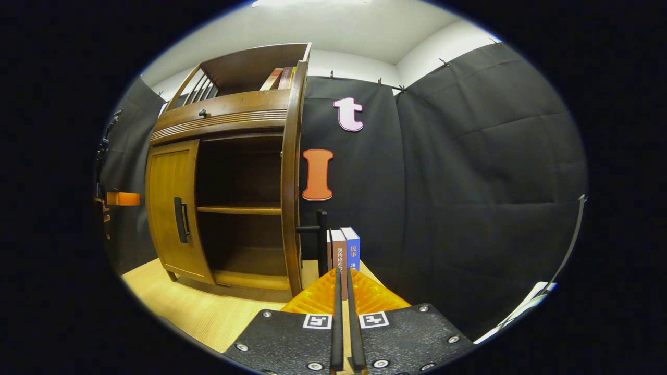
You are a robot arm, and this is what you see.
Tell me which of the surface at [268, 239] and the surface at [209, 129] sits nearer to the lens. Tell me briefly. Answer: The surface at [209, 129] is closer to the camera.
Tell me which of the surface at [395, 120] and the surface at [285, 213] sits nearer to the lens. Tell me briefly. Answer: The surface at [285, 213] is closer to the camera.
Tell me which of the surface at [276, 244] and the surface at [256, 150] sits nearer to the lens. Tell me briefly. Answer: The surface at [256, 150] is closer to the camera.
Find the depth of the surface at [274, 274]. Tell me briefly. Answer: The depth is 516 millimetres.
Compute the norm of the vector from the surface at [395, 120] to the surface at [268, 239]. Tell me briefly. Answer: It's about 1151 millimetres.
Please estimate how far the surface at [209, 129] lies from the surface at [276, 244]. Tell me briefly. Answer: About 644 millimetres.
What is the direct line distance between the surface at [256, 150] and the surface at [285, 213]? Tell me briefly. Answer: About 422 millimetres apart.
